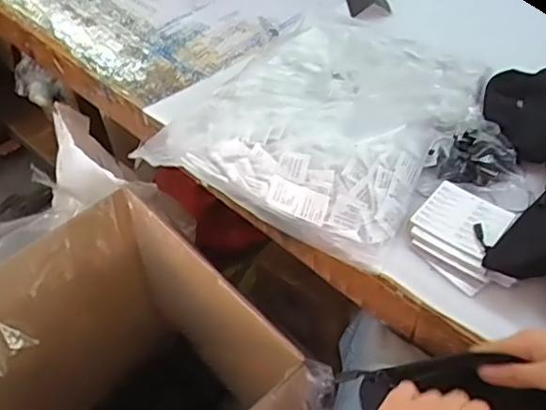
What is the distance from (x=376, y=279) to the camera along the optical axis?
0.691 metres

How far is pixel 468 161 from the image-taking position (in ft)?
2.543

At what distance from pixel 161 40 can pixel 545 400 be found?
0.866m

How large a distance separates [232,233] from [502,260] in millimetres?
722

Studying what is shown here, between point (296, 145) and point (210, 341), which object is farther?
point (210, 341)

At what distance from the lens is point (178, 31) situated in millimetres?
1012

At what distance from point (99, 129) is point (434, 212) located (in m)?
0.802

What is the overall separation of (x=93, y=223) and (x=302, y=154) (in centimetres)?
44.7

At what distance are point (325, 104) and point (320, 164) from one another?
0.100 meters

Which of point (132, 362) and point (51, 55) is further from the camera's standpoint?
point (132, 362)

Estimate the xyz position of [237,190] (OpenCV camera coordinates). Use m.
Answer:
(-0.048, -0.020, 0.749)

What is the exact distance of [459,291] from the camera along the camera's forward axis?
2.163ft

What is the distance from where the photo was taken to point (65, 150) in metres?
1.114

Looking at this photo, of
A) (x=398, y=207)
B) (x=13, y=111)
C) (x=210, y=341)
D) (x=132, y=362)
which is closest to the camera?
(x=398, y=207)

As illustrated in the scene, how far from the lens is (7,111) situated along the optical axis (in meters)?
1.767

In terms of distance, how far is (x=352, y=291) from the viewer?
0.761m

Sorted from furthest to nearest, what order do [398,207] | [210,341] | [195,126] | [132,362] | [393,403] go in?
[132,362] → [210,341] → [195,126] → [398,207] → [393,403]

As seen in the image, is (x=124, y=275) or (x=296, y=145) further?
(x=124, y=275)

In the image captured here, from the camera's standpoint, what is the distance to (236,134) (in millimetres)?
761

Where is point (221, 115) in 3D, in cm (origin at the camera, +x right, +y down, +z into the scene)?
(-7.3, -12.7, 78.6)

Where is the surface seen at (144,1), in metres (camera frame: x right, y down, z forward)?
(-0.257, -0.406, 1.106)

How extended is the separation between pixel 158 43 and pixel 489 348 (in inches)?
31.69

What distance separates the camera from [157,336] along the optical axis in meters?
1.197
